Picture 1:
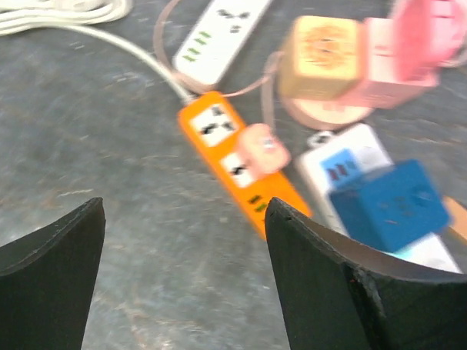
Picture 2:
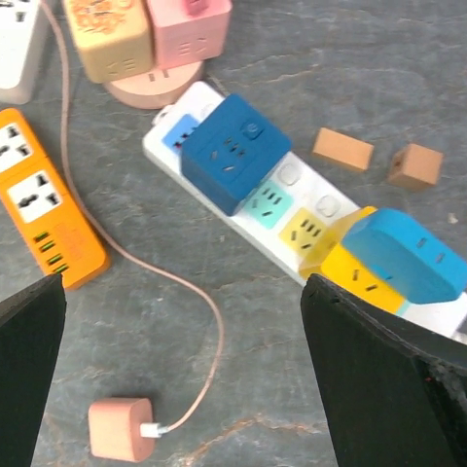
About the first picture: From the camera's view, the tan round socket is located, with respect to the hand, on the right.
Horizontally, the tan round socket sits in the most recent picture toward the left.
